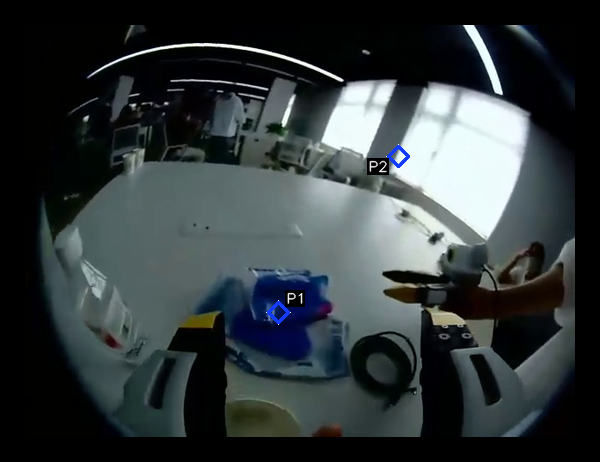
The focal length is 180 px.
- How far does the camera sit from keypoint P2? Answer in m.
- Seen from the camera, keypoint P2 lies at a depth of 2.39 m.
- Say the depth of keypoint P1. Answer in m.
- Relative to the camera, keypoint P1 sits at a depth of 0.23 m.
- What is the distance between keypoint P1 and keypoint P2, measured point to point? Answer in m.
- Keypoint P2 lies at a distance from keypoint P1 of about 2.84 m.
